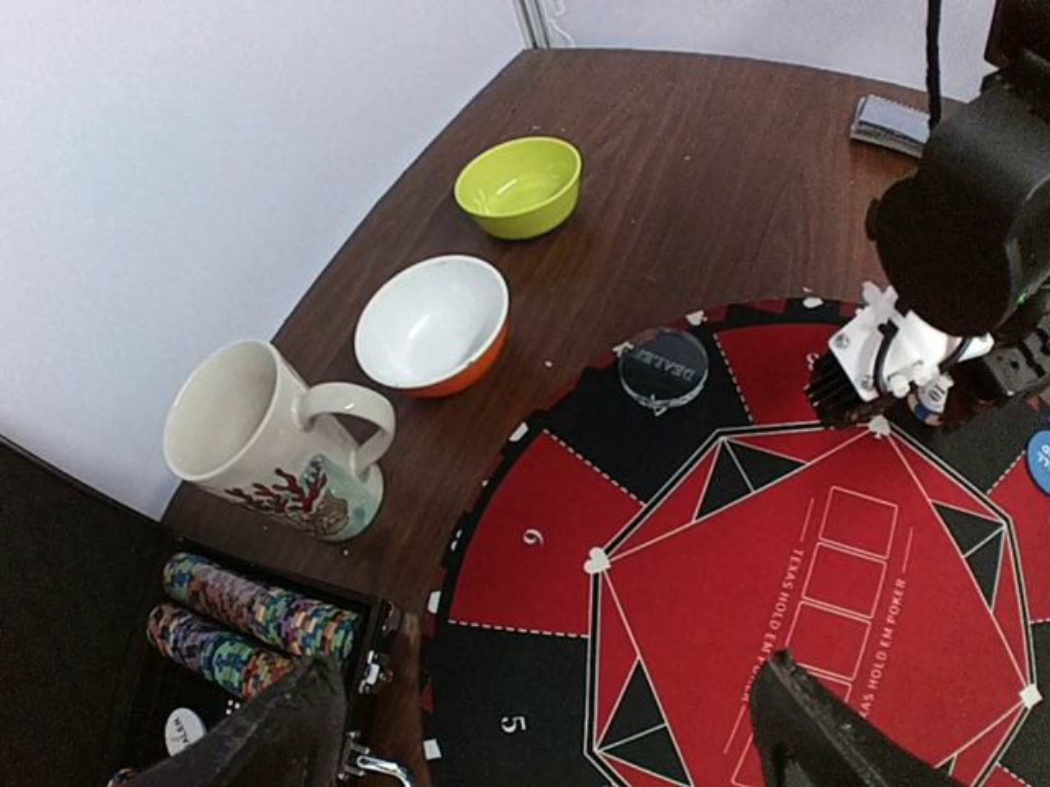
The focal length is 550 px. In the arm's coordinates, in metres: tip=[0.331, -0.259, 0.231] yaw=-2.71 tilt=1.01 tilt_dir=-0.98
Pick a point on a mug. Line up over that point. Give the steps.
Mug: at (220, 430)
Spot straight below the gripper: (647, 706)
Offset right in the image ≈ -0.240 m
Offset up in the image ≈ 0.146 m
Image right, in the arm's axes = (cos(yaw), sin(yaw)) = (cos(-2.71), sin(-2.71)) = (-0.908, -0.418)
Image up, in the arm's axes = (-sin(yaw), cos(yaw)) = (0.418, -0.908)
Move = offset right * image right + offset up * image up = -0.240 * (-0.908, -0.418) + 0.146 * (0.418, -0.908) = (0.279, -0.032) m
Goal = tip + move = (0.331, -0.259) + (0.279, -0.032) = (0.610, -0.291) m
Distance to move = sqrt(0.279^2 + (-0.032)^2) = 0.281 m
Lined up before moving (within 0.02 m)? 0.281 >= 0.02, so no
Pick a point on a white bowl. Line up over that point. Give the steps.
White bowl: at (432, 328)
Spot straight below the gripper: (647, 706)
Offset right in the image ≈ -0.141 m
Offset up in the image ≈ 0.270 m
Image right, in the arm's axes = (cos(yaw), sin(yaw)) = (cos(-2.71), sin(-2.71)) = (-0.908, -0.418)
Image up, in the arm's axes = (-sin(yaw), cos(yaw)) = (0.418, -0.908)
Move = offset right * image right + offset up * image up = -0.141 * (-0.908, -0.418) + 0.270 * (0.418, -0.908) = (0.241, -0.186) m
Goal = tip + move = (0.331, -0.259) + (0.241, -0.186) = (0.572, -0.445) m
Distance to move = sqrt(0.241^2 + (-0.186)^2) = 0.304 m
Lined up before moving (within 0.02 m)? 0.304 >= 0.02, so no
